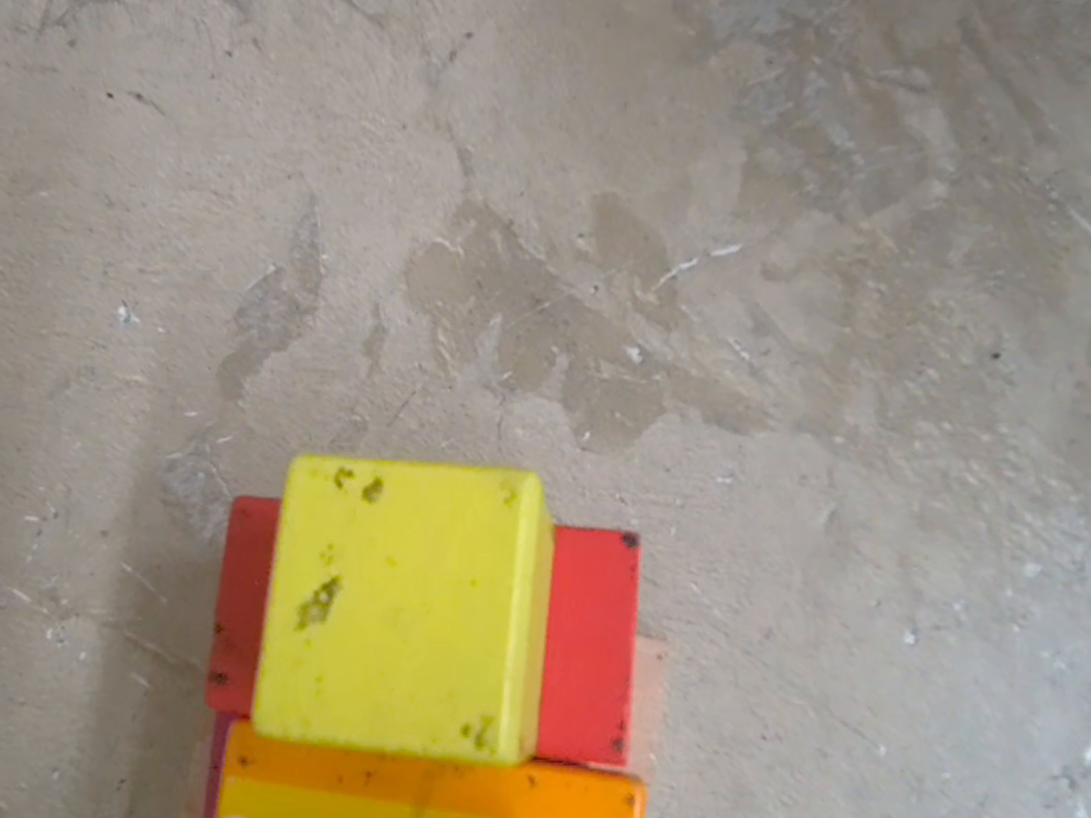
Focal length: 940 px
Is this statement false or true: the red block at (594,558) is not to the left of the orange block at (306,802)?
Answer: true
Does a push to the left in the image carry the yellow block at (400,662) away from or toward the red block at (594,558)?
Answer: away from
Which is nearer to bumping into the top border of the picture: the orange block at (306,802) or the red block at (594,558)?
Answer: the red block
